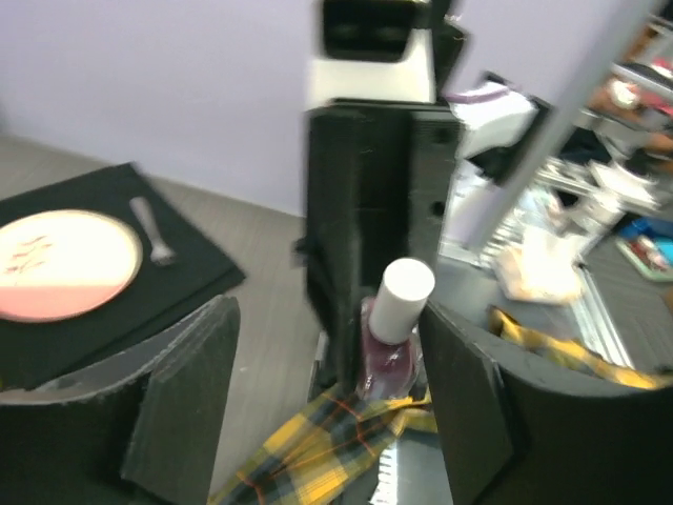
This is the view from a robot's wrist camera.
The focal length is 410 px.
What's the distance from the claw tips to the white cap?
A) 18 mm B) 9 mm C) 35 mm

C

